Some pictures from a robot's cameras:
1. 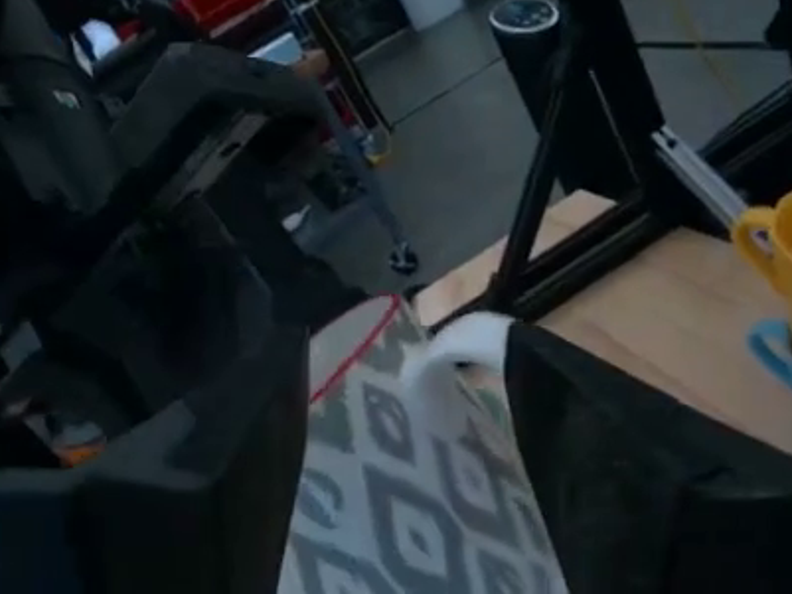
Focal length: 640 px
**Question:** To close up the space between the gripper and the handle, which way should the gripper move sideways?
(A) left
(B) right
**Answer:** (B)

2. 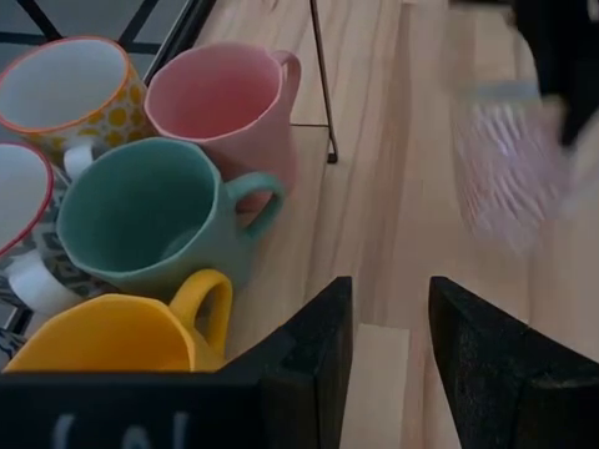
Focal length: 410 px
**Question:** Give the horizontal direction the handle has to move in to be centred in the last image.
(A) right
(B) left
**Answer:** (A)

